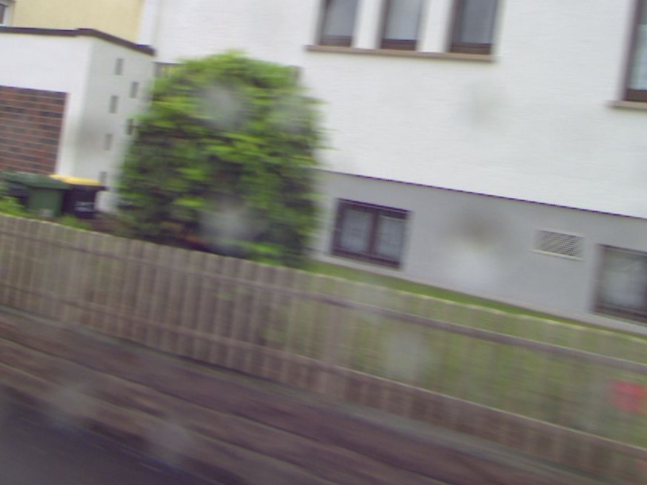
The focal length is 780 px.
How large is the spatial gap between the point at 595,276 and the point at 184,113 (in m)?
5.33

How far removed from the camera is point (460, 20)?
8.57 metres

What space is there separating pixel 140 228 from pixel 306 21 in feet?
19.4

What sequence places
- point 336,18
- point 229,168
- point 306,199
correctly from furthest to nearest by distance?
point 336,18 > point 306,199 > point 229,168

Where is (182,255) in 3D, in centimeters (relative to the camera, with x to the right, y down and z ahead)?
(-71, 6, 394)

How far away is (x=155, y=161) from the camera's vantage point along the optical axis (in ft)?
13.6

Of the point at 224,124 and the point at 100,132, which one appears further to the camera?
the point at 100,132

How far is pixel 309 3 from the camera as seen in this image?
9533 millimetres

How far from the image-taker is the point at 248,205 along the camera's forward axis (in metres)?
3.98

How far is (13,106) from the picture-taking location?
10.5 m

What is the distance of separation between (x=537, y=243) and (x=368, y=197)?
6.40ft

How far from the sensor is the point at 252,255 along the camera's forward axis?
403 cm

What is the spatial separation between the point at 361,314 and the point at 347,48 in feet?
15.3

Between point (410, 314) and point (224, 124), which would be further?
point (410, 314)

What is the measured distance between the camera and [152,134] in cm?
409

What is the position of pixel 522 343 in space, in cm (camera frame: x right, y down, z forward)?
(129, 62, 531)

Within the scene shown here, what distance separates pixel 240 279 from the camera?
3724 mm

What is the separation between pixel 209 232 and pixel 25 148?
7.31 m

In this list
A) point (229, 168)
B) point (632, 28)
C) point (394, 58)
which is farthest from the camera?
point (394, 58)

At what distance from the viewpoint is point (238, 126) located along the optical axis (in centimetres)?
405

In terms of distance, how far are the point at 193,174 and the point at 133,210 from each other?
0.50 metres

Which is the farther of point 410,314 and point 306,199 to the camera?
point 410,314

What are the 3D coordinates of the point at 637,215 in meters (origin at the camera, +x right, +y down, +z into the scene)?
(3.02, -0.27, 7.83)
